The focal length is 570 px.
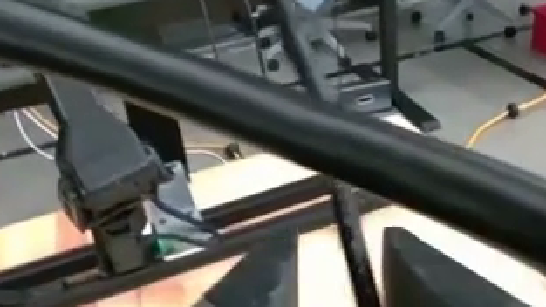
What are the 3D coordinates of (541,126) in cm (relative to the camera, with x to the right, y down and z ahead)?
(107.0, -10.8, 220.3)

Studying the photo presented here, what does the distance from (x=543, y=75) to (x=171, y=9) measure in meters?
2.28

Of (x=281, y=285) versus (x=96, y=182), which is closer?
(x=281, y=285)

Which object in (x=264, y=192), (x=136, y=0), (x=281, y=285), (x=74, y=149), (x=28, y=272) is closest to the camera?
(x=281, y=285)

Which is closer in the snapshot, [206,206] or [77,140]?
[77,140]

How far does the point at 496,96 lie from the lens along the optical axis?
247.5 cm

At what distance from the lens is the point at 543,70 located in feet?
8.63

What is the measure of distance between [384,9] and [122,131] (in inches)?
81.75

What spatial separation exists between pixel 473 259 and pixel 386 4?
6.624 feet

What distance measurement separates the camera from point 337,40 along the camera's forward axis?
3133mm

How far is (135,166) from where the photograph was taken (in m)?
0.53

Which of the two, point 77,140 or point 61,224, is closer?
point 77,140

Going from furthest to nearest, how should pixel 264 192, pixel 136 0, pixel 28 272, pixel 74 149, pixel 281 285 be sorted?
pixel 136 0 > pixel 264 192 > pixel 28 272 > pixel 74 149 > pixel 281 285

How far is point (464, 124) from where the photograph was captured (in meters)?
2.30

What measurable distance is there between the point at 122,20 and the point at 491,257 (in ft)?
1.82

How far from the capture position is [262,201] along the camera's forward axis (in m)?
0.65

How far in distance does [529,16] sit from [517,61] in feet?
1.98

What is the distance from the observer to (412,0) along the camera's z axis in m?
3.53

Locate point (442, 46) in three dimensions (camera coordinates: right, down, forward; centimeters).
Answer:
(92.7, -58.7, 304.9)

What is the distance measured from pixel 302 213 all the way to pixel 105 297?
0.22 metres

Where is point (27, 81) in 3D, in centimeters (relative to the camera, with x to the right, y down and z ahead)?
(-33.2, -9.8, 77.1)

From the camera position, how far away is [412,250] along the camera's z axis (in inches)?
3.61

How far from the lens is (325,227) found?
62.1 centimetres
